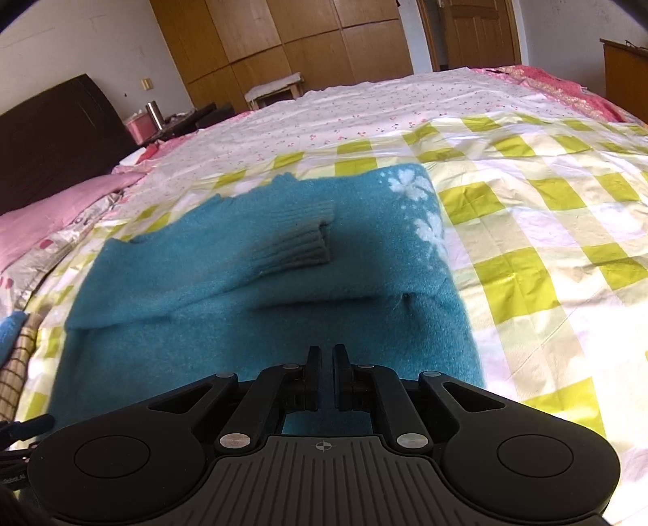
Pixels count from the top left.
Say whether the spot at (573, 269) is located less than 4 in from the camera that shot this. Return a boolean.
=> false
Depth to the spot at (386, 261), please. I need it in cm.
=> 20.8 cm
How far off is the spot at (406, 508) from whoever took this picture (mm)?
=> 38 mm
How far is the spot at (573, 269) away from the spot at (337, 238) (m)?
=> 0.196 m
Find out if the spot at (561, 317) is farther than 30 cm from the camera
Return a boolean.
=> false
